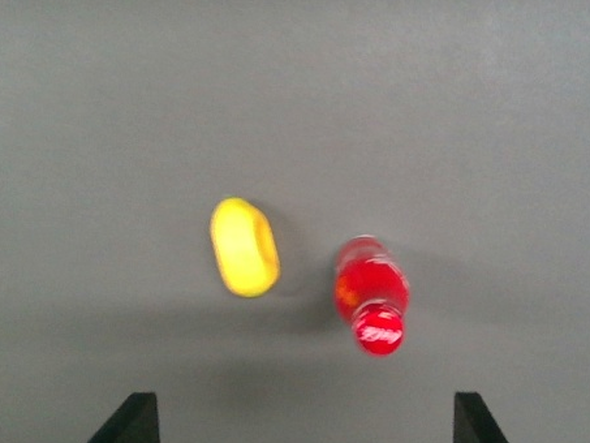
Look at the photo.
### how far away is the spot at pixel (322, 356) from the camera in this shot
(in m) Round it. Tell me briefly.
The spot at pixel (322, 356) sits 0.45 meters from the camera.

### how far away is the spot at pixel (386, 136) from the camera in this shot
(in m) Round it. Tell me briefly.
From the viewpoint of this photo, the spot at pixel (386, 136) is 0.43 meters away.

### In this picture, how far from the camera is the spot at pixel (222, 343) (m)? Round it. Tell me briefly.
The distance from the camera to the spot at pixel (222, 343) is 0.46 meters.

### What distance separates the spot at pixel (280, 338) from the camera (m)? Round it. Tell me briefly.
Measured from the camera, the spot at pixel (280, 338) is 0.45 meters away.

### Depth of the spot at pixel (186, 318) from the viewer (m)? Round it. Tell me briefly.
In this image, the depth of the spot at pixel (186, 318) is roughly 0.46 meters.

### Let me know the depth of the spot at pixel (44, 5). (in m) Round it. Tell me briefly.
The spot at pixel (44, 5) has a depth from the camera of 0.44 meters.

